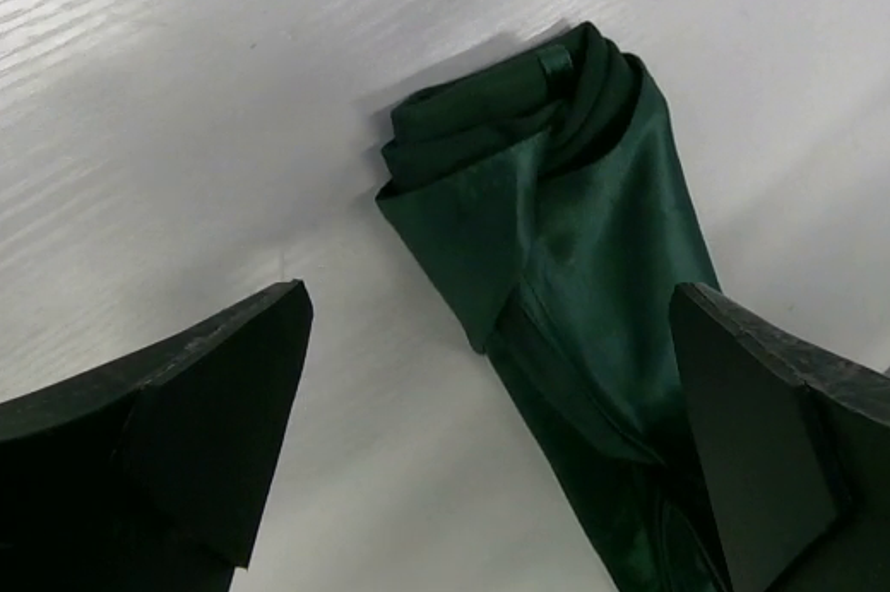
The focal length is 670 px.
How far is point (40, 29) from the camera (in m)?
0.149
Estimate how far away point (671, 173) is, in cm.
21.8
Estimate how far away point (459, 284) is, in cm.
19.4
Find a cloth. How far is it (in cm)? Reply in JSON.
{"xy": [538, 201], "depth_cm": 19.2}
